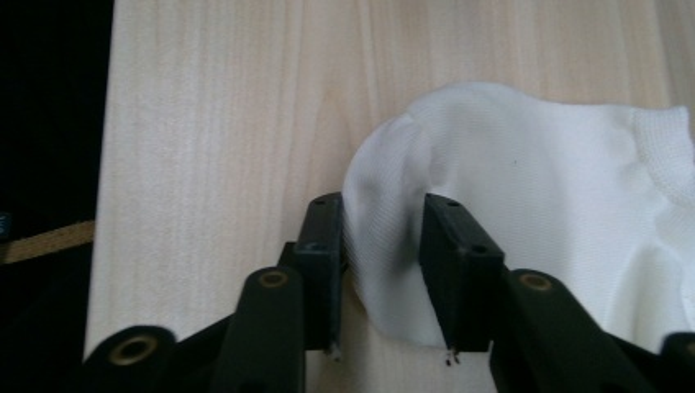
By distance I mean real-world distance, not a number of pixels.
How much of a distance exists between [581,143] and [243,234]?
0.413 feet

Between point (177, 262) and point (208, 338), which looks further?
point (177, 262)

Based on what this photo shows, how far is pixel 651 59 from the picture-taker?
14.5 cm

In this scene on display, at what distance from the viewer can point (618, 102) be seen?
0.455ft

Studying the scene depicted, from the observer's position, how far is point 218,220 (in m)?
0.109

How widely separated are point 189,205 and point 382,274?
2.45 inches

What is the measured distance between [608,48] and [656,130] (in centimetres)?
3.8

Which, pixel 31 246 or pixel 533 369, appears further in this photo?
pixel 31 246

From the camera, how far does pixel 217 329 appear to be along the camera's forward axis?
63mm

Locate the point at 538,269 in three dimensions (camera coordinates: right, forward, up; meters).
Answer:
(0.063, 0.117, -0.024)

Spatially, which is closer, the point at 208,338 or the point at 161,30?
the point at 208,338

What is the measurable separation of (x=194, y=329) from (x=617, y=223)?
5.82 inches

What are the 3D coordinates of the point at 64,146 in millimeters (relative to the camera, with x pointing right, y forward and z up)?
(-158, 198, 28)

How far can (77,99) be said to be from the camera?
0.665 feet

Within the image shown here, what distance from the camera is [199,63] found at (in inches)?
4.59

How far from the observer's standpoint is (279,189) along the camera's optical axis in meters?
0.113

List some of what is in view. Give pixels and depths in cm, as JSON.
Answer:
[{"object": "white cloth", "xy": [531, 189], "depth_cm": 12.5}]

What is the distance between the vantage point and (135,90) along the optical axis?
11.2 centimetres
